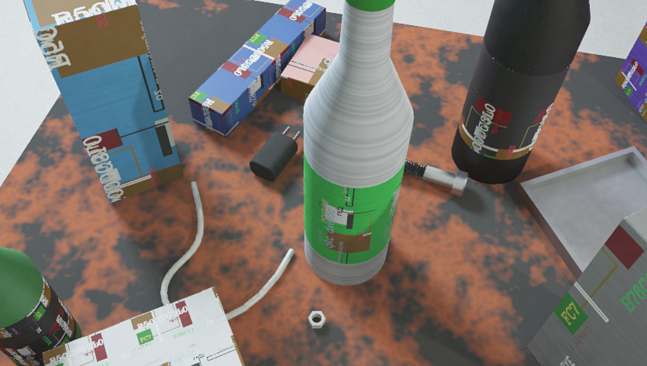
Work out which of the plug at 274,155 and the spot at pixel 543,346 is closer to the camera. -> the spot at pixel 543,346
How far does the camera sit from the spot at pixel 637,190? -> roughly 62.3cm
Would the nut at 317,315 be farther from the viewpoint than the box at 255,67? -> no
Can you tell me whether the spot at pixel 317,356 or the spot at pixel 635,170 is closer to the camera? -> the spot at pixel 317,356
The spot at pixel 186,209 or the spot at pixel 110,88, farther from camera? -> the spot at pixel 186,209
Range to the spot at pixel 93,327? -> roughly 53.0cm
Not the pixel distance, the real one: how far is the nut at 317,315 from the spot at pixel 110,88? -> roughly 25.5cm
